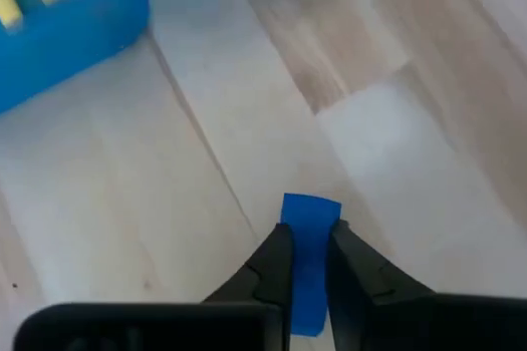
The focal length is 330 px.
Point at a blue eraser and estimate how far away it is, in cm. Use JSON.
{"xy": [309, 226], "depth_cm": 10.1}
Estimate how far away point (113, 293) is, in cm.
13.5
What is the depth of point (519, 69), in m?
0.12
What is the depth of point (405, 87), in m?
0.13
